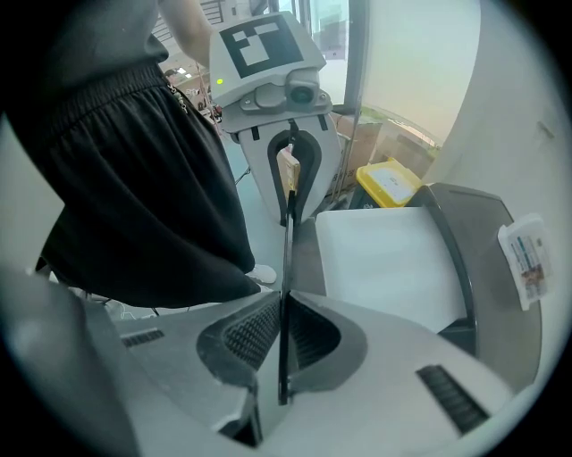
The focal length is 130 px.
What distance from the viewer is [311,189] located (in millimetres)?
123

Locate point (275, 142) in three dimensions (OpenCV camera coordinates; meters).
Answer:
(-0.010, -0.077, 0.110)

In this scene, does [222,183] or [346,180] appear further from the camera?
[346,180]

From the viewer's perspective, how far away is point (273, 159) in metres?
0.118

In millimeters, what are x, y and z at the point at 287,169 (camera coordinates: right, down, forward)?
(8, -413, 913)

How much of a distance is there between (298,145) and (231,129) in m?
0.069

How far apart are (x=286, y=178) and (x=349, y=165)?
0.495 meters

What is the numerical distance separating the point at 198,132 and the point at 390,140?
61.85 inches

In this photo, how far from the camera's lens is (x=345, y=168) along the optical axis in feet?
2.256

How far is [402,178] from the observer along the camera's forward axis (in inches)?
22.10

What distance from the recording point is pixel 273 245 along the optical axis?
41.43 inches

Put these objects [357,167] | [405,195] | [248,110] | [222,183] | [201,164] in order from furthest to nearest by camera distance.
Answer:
[357,167]
[405,195]
[222,183]
[201,164]
[248,110]

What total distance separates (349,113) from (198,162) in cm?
108.5

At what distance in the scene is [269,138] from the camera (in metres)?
0.107

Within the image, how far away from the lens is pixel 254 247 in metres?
1.054

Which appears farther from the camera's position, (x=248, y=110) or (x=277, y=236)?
(x=277, y=236)

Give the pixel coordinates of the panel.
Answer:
(287, 269)

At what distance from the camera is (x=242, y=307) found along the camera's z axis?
0.074 metres
